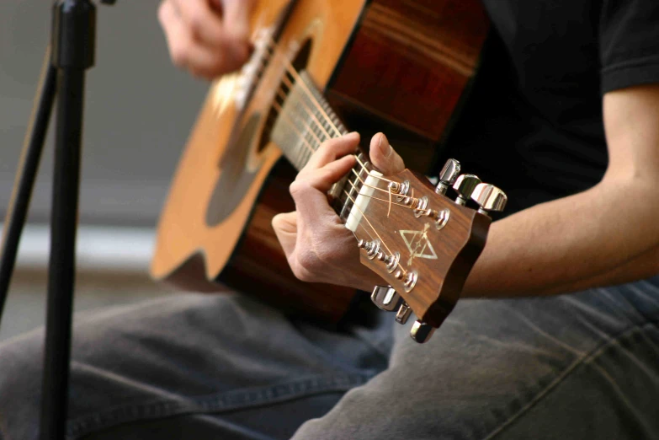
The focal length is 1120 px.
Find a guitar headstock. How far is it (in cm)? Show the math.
Position in the image: (420, 238)
Edge pixels: (411, 336), (450, 159)
Size in pixels = √((450 - 411)² + (336 - 159)²) = 181 px
Real size ≈ 10.6 cm
Depth = focal length · real size / size in pixels = 1120 · 10.6 / 181 = 65.6 cm
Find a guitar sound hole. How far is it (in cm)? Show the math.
Position in the image: (285, 88)
Edge pixels: (257, 150), (310, 38)
Size in pixels = √((310 - 257)² + (150 - 38)²) = 124 px
Real size ≈ 11.0 cm
Depth = focal length · real size / size in pixels = 1120 · 11.0 / 124 = 99.4 cm
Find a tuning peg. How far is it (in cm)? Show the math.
Position in the image: (489, 198)
Edge pixels: (472, 192), (505, 205)
Size in pixels = √((505 - 472)² + (205 - 192)²) = 35 px
Real size ≈ 2.0 cm
Depth = focal length · real size / size in pixels = 1120 · 2.0 / 35 = 64.0 cm
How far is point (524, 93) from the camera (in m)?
0.90
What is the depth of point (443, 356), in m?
0.84
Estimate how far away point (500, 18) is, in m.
0.88
